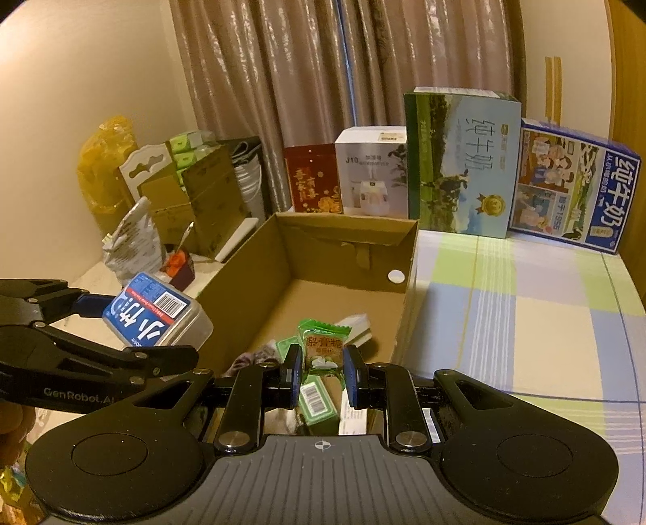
Question: The checked tablecloth at (525, 307) vs the small green candy packet at (323, 347): is the first one farther from the camera? (yes/no)
Answer: yes

Question: Please verify whether the lens is less than 11 centimeters from the green carton at (317, 406). (yes/no)
Answer: no

Question: Is the surface at (365, 116) at a shallower depth than the surface at (177, 118)? (yes/no)
Answer: yes

Question: What is the depth value of the surface at (299, 137)? (in centimetres) Use a full sentence.
Answer: The surface at (299, 137) is at a depth of 150.0 centimeters.

Question: What is the distance between the camera and the surface at (151, 156)? (in centimetres) Use a full sentence.
Answer: In camera coordinates, the surface at (151, 156) has a depth of 124.3 centimeters.

Question: How do the surface at (406, 120) and the surface at (468, 43) compare, which is closer to the camera? Use a full sentence.
Answer: Between the surface at (406, 120) and the surface at (468, 43), the one that comes first in depth is the surface at (406, 120).

Question: What depth would a depth sensor at the camera report for the surface at (256, 381)? (in centimetres) Use a full sentence.
Answer: Seen from the camera, the surface at (256, 381) lies at a depth of 8.5 centimeters.

